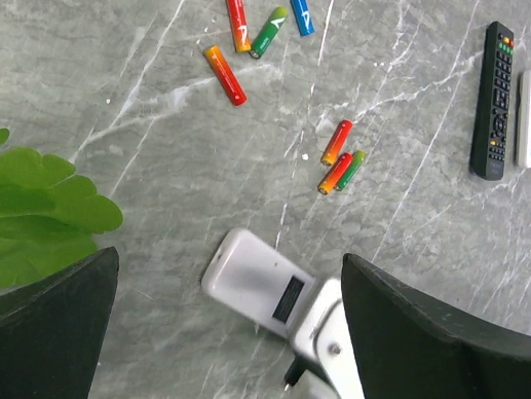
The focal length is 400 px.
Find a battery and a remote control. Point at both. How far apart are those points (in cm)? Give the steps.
Battery: pixel (277, 19), depth ~ 29.3 cm
Remote control: pixel (489, 138), depth ~ 47.2 cm
Gap across the image ~ 27.1 cm
Depth gap = 47.2 - 29.3 = 17.9 cm
Total distance = sqrt(gap across the image**2 + depth gap**2) = sqrt(27.1**2 + 17.9**2) = 32.5 cm
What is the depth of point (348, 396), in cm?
19.0
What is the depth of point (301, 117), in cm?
32.9
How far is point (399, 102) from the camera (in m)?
0.399
